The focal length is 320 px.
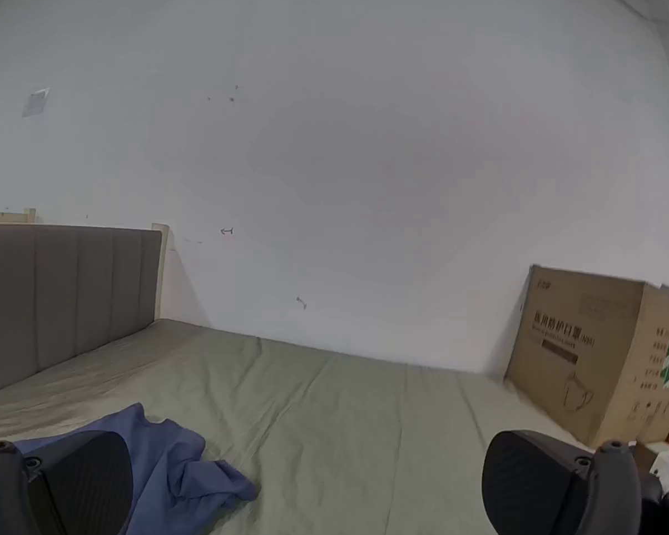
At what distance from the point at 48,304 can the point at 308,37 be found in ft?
4.444

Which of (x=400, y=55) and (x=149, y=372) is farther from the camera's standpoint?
(x=400, y=55)

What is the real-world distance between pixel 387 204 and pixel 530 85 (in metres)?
0.952

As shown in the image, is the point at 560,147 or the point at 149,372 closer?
the point at 149,372

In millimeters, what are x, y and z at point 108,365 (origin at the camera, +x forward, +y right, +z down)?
(660, -591, 252)

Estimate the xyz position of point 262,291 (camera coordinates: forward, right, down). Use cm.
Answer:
(119.0, -27.5, 9.2)

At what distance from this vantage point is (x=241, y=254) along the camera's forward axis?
1182mm

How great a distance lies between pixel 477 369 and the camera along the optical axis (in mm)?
1224

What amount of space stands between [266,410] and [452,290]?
33.96 inches

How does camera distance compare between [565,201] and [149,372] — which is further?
[565,201]

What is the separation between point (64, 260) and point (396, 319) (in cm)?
111.7

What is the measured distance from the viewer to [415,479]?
496 mm

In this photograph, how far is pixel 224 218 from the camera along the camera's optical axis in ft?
3.843

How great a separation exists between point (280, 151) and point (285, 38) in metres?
0.544

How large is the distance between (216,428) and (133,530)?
308 mm

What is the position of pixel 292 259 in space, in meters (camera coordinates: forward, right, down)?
(1.187, -0.157, -0.029)

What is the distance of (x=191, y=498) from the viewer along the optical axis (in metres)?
0.333

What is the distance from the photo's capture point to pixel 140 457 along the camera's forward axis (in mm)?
372

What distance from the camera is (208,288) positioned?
1.185 meters

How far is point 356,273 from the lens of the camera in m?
1.195

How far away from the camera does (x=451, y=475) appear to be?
51.4 cm
